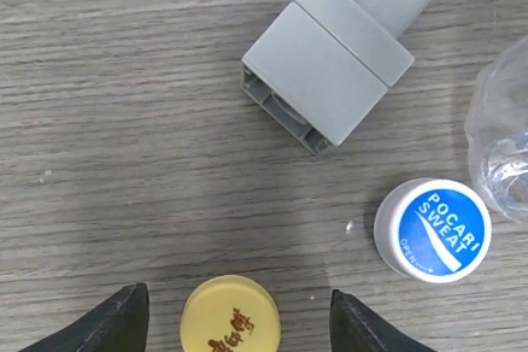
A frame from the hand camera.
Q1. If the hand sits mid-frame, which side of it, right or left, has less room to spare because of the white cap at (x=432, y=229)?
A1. right

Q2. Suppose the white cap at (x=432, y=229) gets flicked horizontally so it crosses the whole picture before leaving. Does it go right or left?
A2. left

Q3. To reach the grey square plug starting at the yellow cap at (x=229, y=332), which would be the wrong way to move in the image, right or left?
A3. left

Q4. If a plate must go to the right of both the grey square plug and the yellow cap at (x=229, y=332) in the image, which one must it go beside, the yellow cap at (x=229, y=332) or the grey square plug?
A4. the grey square plug

